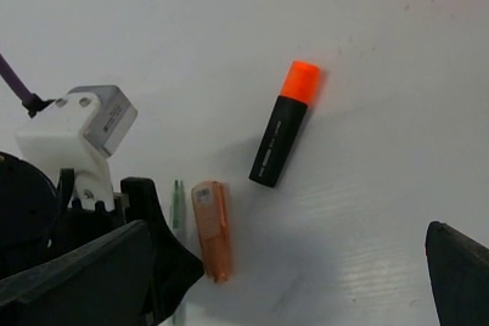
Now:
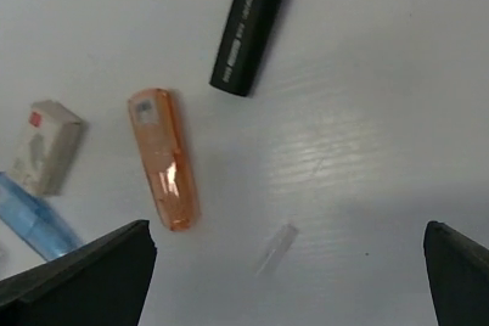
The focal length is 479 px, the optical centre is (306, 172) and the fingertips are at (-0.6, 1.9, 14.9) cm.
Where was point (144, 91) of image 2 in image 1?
[204, 182]
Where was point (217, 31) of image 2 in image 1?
[256, 144]
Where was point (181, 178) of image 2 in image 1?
[225, 244]
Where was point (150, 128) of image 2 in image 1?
[206, 207]
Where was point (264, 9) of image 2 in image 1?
[289, 129]
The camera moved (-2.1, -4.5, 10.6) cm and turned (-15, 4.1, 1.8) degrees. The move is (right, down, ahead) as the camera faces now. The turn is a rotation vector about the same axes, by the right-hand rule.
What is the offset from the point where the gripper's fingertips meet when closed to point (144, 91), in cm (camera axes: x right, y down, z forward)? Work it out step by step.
Same point in image 1: (204, 182)
Lens distortion: small
Corrected for the turn = (204, 182) rotated by (15, -4.1, -1.8) degrees = (162, 57)
Parallax in y = 57 - 91 = -34 px
Pixels from centre = 57 - 172 = -115 px
Depth = (focal length · move down - pixels from centre · move ahead) / parallax = (479 · (-4.5) - (-115) · 10.6) / (-34) = (-2155.5 - (-1219)) / (-34) = -936.5 / (-34) = 27.5 cm
Right of the camera = (x - centre x) · depth / focal length = (144 - 306) · 27.5 / 479 = -9.3 cm
Down from the camera = (y - centre y) · depth / focal length = (91 - 172) · 27.5 / 479 = -4.7 cm
From the fingertips = (right, down, depth) - fingertips = (-9.3, -4.7, 27.5) - (-0.6, 1.9, 14.9) = (-8.7, -6.6, 12.6) cm
Between the fingers? no
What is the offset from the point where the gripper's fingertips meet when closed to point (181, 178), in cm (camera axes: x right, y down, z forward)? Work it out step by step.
Same point in image 1: (225, 244)
Lens distortion: small
Corrected for the turn = (225, 244) rotated by (15, -4.1, -1.8) degrees = (190, 121)
Parallax in y = 121 - 178 = -57 px
Pixels from centre = 121 - 172 = -51 px
Depth = (focal length · move down - pixels from centre · move ahead) / parallax = (479 · (-4.5) - (-51) · 10.6) / (-57) = (-2155.5 - (-540.6)) / (-57) = -1614.9 / (-57) = 28.3 cm
Right of the camera = (x - centre x) · depth / focal length = (181 - 306) · 28.3 / 479 = -7.4 cm
Down from the camera = (y - centre y) · depth / focal length = (178 - 172) · 28.3 / 479 = 0.4 cm
From the fingertips = (right, down, depth) - fingertips = (-7.4, 0.4, 28.3) - (-0.6, 1.9, 14.9) = (-6.8, -1.5, 13.4) cm
Between the fingers? no
